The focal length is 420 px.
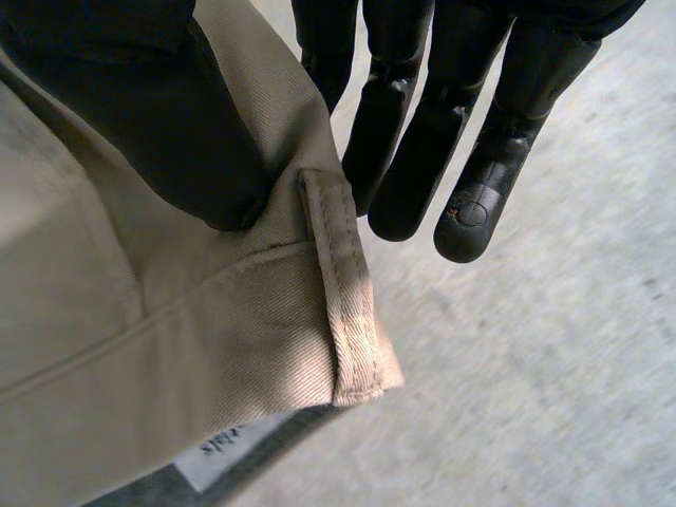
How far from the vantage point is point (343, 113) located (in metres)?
0.75

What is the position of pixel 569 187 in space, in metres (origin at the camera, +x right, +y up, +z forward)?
(0.388, 0.103, 0.680)

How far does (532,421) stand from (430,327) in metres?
0.21

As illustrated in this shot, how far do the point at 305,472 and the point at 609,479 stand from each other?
0.45 metres

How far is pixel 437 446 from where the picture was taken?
2.105 feet

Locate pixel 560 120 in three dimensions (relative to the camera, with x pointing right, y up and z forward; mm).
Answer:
(383, 219, 700)

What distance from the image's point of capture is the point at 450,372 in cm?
65.7

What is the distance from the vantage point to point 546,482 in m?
0.61

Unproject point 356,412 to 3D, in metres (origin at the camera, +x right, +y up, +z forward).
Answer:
(0.035, -0.259, 0.664)

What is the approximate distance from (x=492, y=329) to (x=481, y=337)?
23mm

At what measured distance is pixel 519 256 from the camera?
67.3 cm

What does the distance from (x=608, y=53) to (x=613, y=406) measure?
583mm

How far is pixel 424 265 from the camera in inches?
27.12

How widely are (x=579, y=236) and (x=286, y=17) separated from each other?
66.0cm

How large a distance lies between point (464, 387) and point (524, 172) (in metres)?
0.37

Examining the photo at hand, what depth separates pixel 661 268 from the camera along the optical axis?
64.3 centimetres

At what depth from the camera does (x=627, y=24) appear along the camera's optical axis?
28.01 inches

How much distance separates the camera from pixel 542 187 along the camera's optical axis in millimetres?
686
